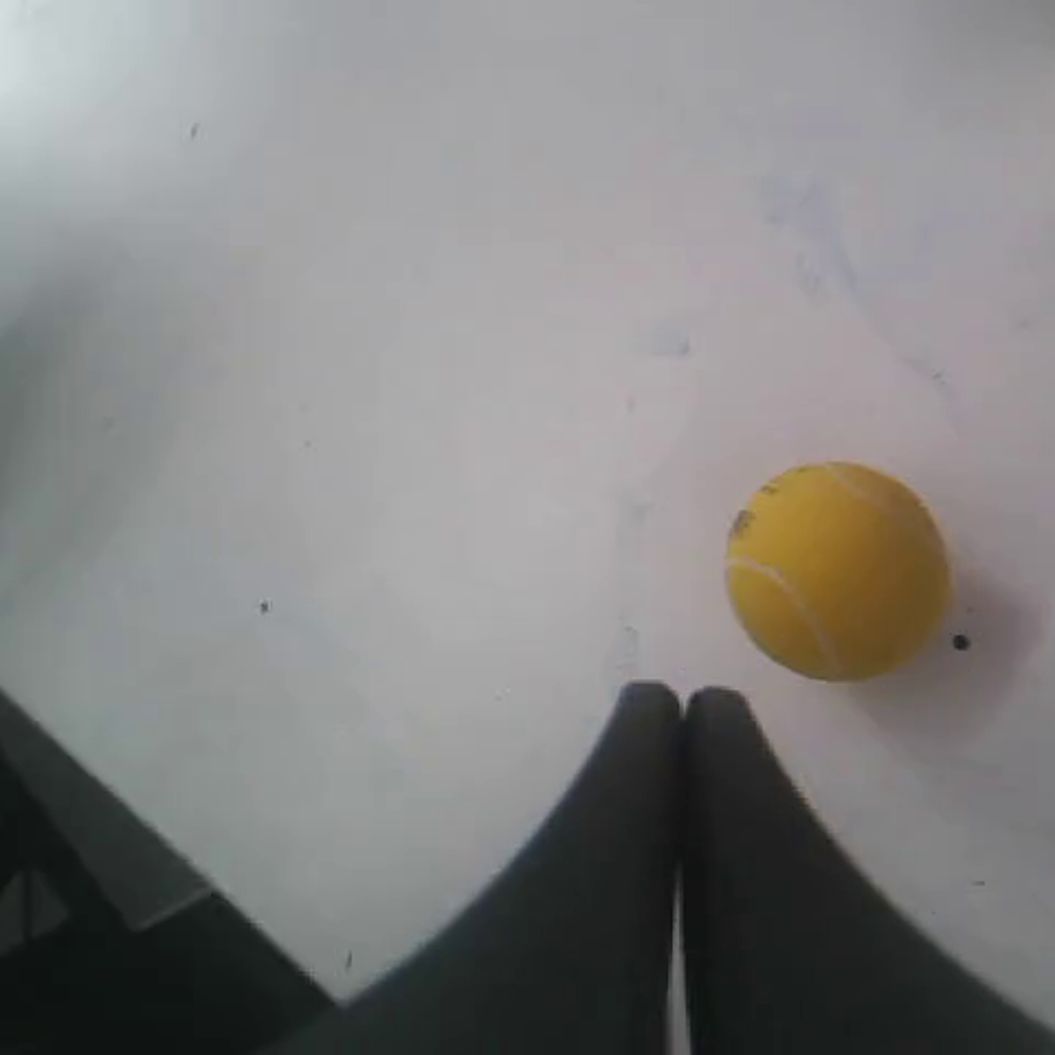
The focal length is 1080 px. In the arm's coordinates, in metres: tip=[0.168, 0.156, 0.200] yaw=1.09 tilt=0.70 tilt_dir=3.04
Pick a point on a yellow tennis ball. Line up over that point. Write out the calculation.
Yellow tennis ball: at (834, 570)
Spot straight below the gripper: (873, 792)
Error right in the image ≈ -0.002 m
Error up in the image ≈ 0.051 m
Image right, in the arm's axes = (cos(yaw), sin(yaw)) = (cos(1.09), sin(1.09)) = (0.462, 0.887)
Image up, in the arm's axes = (-sin(yaw), cos(yaw)) = (-0.887, 0.462)
Move = error right · image right + error up · image up = -0.002 · (0.462, 0.887) + 0.051 · (-0.887, 0.462) = (-0.046, 0.022) m
Goal = tip + move = (0.168, 0.156) + (-0.046, 0.022) = (0.122, 0.178) m
Distance to move = √((-0.046)² + 0.022²) = 0.051 m
Lined up already (within 0.02 m)? 0.051 ≥ 0.02, so no
